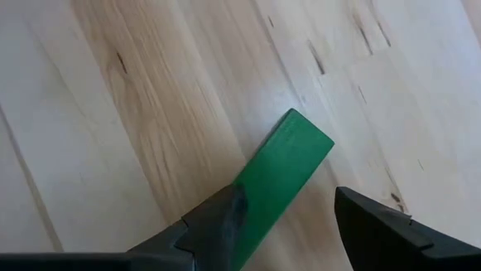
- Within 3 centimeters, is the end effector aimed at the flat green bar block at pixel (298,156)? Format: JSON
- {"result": true}
